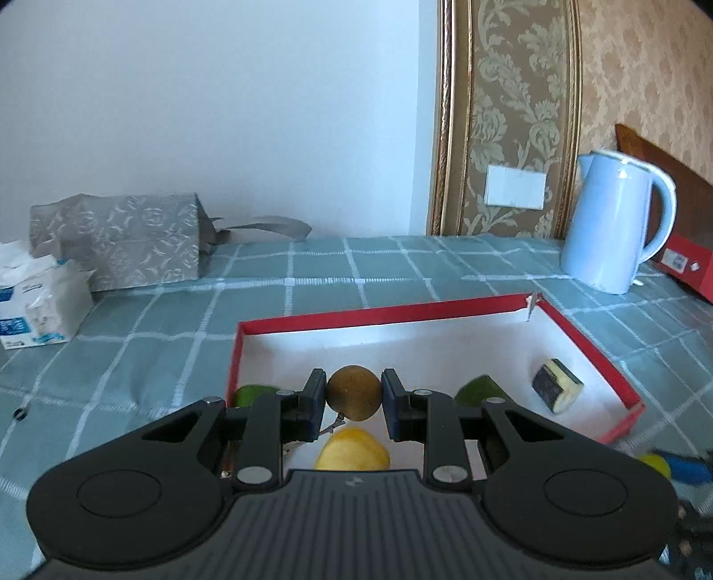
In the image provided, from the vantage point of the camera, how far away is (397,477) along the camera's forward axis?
0.06 meters

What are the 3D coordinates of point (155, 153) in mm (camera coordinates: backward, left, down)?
(-587, 432, -314)

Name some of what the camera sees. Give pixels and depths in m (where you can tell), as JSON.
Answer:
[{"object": "eggplant chunk", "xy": [557, 386], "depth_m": 0.224}, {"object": "grey bag", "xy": [120, 241], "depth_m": 0.370}, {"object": "small round brown fruit", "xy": [354, 401], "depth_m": 0.128}, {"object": "yellow fruit", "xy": [352, 451], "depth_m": 0.181}, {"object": "tissue pack", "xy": [38, 299]}]

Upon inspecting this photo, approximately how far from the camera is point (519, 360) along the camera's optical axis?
294 millimetres

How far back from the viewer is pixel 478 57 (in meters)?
0.53

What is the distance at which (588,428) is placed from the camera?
0.21 meters

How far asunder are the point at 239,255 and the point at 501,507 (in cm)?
50.8

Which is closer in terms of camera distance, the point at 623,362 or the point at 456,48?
the point at 623,362

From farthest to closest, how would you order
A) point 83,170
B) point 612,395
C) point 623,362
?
point 83,170 > point 623,362 > point 612,395

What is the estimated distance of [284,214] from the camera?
0.71 m

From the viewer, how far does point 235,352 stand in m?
0.26

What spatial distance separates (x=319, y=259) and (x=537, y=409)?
0.36 m

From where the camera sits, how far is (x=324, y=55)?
22.17 inches

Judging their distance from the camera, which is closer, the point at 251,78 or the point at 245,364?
the point at 245,364

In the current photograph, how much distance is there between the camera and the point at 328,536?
44 mm

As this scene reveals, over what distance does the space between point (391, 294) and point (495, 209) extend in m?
0.44

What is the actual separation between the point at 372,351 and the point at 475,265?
28.9 centimetres

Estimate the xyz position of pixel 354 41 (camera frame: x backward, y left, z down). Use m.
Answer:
(-0.557, -0.001, -0.543)
